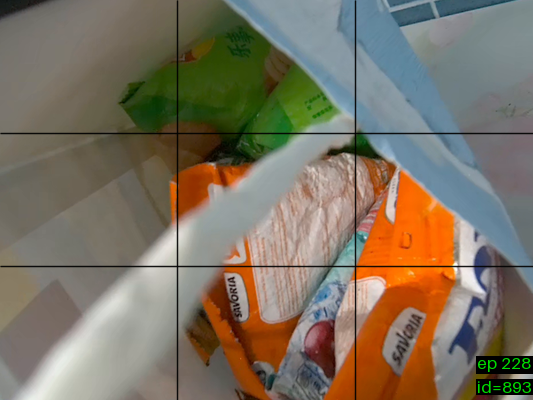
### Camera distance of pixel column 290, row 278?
14.0 cm

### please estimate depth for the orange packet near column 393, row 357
10.4 cm

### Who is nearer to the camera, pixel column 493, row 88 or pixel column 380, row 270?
pixel column 380, row 270

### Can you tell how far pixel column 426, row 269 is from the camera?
11.1 cm

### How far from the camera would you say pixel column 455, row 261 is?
10.7 cm

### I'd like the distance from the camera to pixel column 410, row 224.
12.0 cm

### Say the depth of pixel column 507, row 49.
38.4 cm

